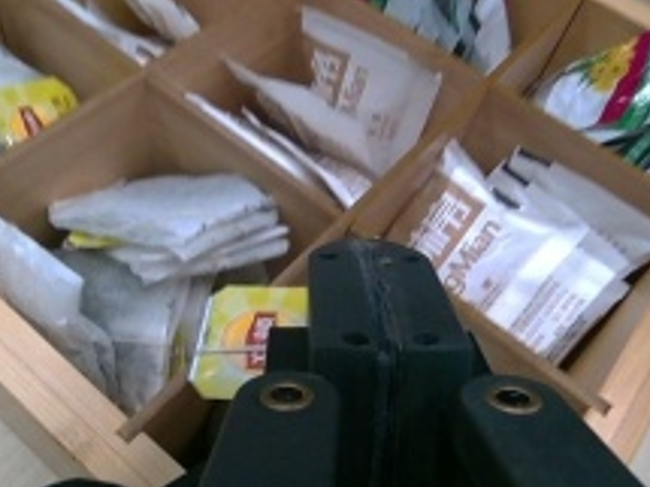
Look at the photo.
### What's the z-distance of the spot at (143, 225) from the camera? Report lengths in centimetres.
14.5 centimeters

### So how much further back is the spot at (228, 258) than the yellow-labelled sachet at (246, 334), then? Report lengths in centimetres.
2.6 centimeters

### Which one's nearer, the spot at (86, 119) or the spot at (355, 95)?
the spot at (86, 119)

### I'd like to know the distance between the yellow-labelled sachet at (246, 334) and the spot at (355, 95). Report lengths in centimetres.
11.1 centimeters

